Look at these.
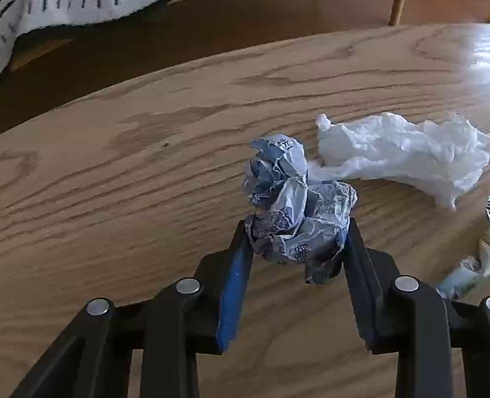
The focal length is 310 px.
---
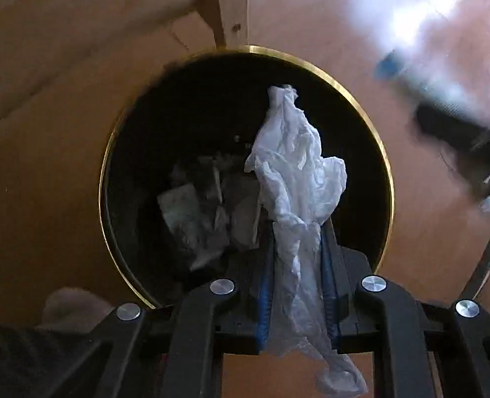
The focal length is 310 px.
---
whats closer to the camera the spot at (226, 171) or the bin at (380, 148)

The bin at (380, 148) is in front.

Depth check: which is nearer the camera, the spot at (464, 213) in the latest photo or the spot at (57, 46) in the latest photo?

The spot at (57, 46) in the latest photo is closer to the camera.

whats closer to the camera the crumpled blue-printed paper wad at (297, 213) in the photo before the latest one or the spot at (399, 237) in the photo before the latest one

It's the crumpled blue-printed paper wad at (297, 213) in the photo before the latest one.

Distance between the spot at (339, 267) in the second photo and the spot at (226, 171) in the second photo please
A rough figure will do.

Just about 35 centimetres.

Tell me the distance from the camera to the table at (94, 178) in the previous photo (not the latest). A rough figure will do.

The table at (94, 178) in the previous photo (not the latest) sits about 17 centimetres away.

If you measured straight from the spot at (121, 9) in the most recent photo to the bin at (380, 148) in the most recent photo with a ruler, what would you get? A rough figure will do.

I'd say 31 centimetres.

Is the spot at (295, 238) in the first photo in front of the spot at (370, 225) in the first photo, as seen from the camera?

Yes.

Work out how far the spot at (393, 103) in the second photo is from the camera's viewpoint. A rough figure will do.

63 centimetres.

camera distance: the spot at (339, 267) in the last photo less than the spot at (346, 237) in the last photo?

Yes.

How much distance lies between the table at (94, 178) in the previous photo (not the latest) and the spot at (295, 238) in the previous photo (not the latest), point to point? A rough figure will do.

Somewhere around 13 centimetres.

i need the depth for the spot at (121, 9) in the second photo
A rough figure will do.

27 centimetres or so.

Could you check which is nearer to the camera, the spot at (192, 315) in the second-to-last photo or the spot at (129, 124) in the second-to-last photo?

The spot at (192, 315) in the second-to-last photo.

